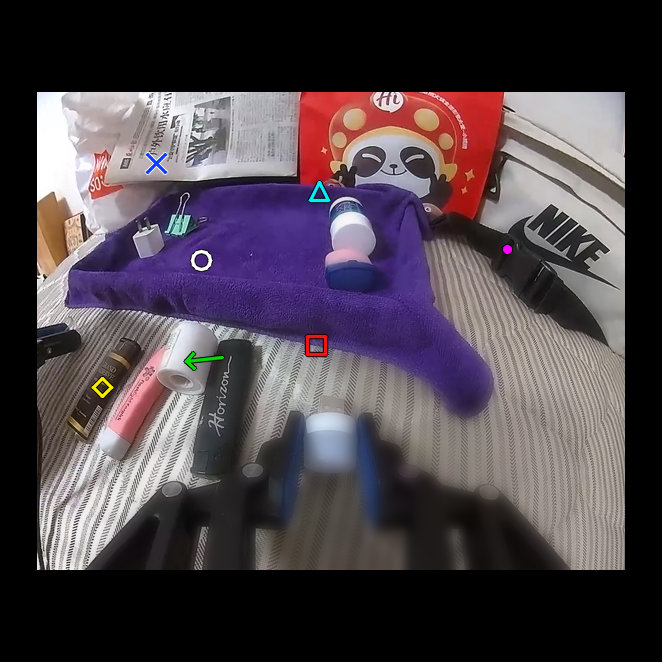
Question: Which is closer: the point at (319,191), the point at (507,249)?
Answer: The point at (507,249).

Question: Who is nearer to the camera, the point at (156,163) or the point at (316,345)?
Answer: The point at (316,345) sits closer.

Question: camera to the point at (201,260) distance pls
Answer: 221mm, roughly.

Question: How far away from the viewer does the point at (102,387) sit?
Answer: 119mm from the camera.

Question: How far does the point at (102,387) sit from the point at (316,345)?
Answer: I get 144mm.

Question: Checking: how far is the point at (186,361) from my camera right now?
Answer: The point at (186,361) sits about 119mm away.

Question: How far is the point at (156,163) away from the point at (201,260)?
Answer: Around 198mm, point to point.

